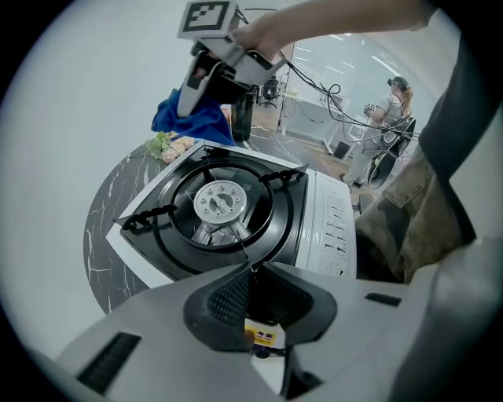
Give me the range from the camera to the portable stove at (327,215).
Maybe 14.6 cm.
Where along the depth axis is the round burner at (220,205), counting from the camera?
Approximately 15.0 cm.
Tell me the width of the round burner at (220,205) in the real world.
I'd put it at 6.6 cm.
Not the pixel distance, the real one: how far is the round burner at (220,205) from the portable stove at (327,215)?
Approximately 14.3 cm.
